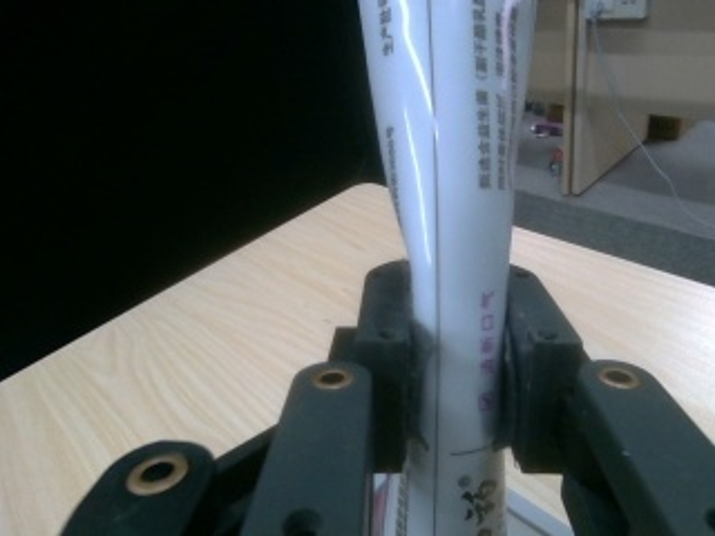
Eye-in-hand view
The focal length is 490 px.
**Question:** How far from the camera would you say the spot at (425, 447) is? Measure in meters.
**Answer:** Around 0.084m.

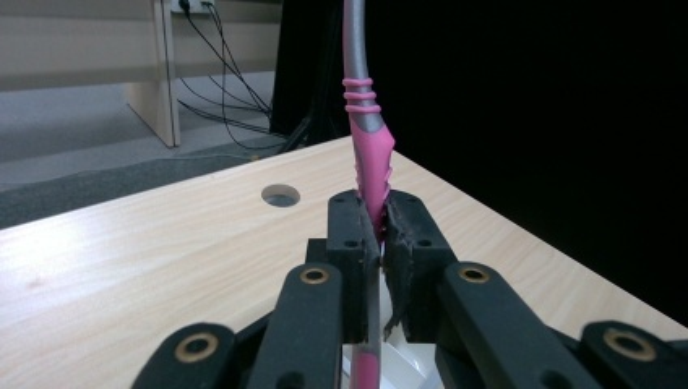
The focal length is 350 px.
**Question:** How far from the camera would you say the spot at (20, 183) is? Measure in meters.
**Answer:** Around 1.246m.

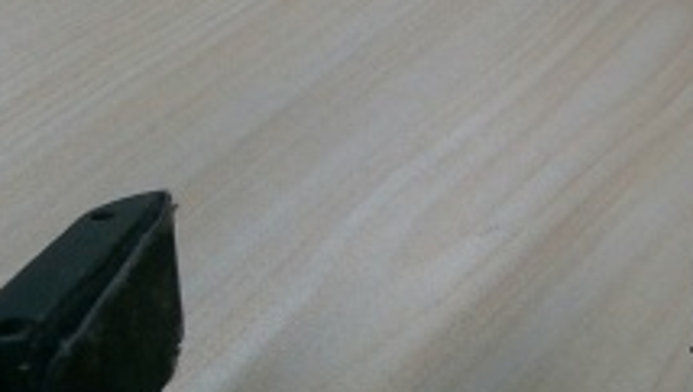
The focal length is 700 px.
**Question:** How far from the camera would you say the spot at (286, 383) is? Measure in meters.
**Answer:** Around 0.122m.

